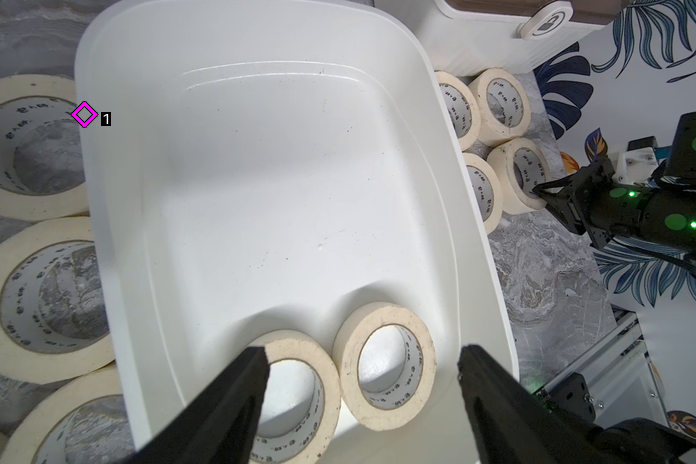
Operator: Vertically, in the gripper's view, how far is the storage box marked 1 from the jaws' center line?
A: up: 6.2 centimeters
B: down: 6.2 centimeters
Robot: A
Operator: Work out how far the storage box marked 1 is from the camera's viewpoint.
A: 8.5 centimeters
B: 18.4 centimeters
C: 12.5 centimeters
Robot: B
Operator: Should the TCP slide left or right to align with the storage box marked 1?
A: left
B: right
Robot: A
